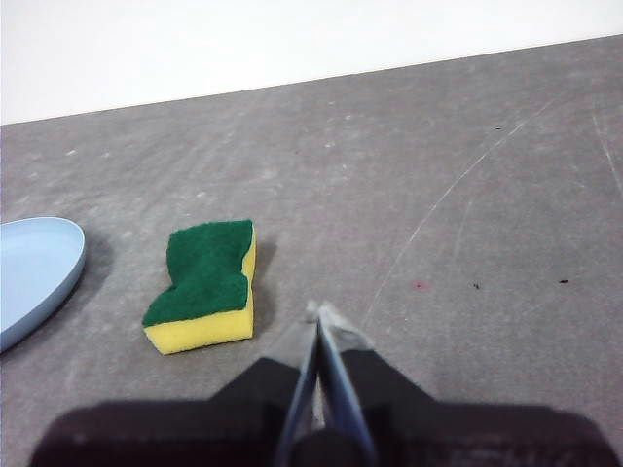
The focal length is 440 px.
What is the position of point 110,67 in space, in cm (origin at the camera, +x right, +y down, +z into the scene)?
(-37.0, -29.3, 78.2)

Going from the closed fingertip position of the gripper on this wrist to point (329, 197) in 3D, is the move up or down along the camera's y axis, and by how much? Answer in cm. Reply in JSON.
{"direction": "up", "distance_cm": 5.9}

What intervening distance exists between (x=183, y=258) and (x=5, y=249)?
0.228 m

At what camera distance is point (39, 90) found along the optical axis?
826 mm

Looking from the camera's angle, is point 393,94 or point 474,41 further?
point 474,41

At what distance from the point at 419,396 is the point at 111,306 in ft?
1.043

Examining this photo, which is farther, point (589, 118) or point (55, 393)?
point (589, 118)

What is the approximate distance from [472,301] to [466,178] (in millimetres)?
158

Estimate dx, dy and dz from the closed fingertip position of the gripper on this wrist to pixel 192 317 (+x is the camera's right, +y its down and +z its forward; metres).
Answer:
(-0.078, 0.027, 0.139)

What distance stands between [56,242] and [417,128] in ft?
1.298

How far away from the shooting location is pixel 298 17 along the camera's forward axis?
0.696m

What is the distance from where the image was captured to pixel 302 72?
0.747 metres

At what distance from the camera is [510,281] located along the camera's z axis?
0.289 metres

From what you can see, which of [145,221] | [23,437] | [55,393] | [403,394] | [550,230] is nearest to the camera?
[403,394]

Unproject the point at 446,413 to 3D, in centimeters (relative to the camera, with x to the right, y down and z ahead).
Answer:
(1.6, 2.3, 5.7)

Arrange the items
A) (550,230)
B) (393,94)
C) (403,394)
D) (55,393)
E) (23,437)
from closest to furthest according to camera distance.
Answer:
1. (403,394)
2. (23,437)
3. (55,393)
4. (550,230)
5. (393,94)

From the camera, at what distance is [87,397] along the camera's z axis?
10.76 inches

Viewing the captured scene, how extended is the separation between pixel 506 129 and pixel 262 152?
0.911 feet

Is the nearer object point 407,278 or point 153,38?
point 407,278

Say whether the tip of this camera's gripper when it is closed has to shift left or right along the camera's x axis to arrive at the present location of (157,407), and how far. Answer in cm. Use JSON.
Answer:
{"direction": "left", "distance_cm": 2.1}

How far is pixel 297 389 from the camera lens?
87 millimetres

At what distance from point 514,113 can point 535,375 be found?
356mm

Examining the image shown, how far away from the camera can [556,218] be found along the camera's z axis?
334 mm

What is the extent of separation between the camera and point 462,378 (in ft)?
0.780

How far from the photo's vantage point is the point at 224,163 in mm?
530

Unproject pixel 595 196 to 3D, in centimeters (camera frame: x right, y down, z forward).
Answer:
(21.7, -2.9, 34.7)

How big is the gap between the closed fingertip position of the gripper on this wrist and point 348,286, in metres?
0.182
